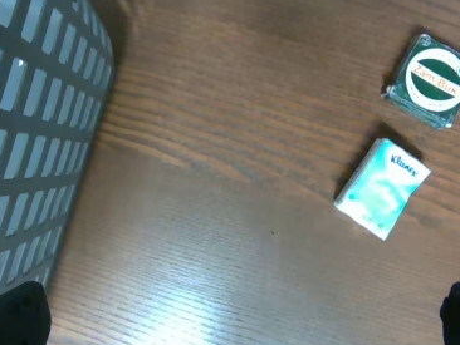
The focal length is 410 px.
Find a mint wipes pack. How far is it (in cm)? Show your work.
Pixel: (391, 175)
Edge pixels: (359, 222), (406, 152)
Size in the image = √((406 - 359)² + (222 - 152)²) = 84 px
Actual size ≈ 7.2 cm
Depth = focal length × actual size / size in the image = 410 × 7.2 / 84 = 35.1 cm
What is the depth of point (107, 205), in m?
0.383
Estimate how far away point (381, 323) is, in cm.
37.5
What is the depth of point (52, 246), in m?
0.337
